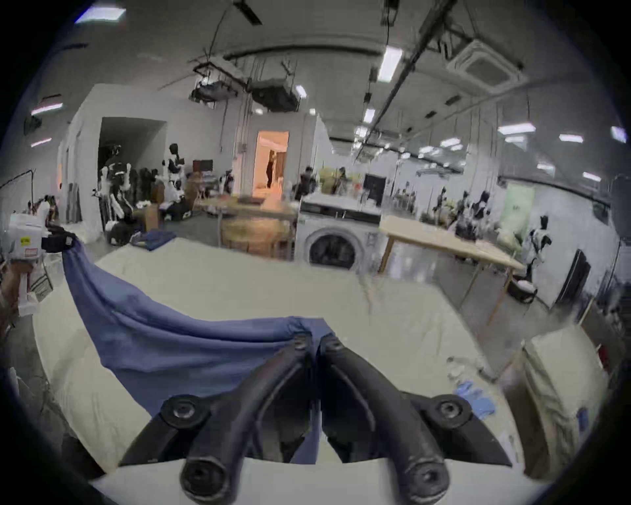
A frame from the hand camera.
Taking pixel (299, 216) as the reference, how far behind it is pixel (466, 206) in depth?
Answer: 2.39 m
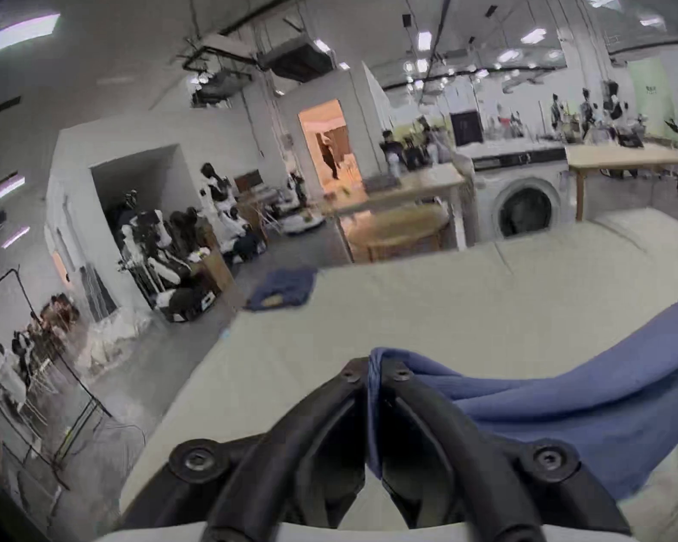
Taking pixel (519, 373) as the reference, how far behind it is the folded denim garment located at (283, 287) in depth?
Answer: 0.64 m
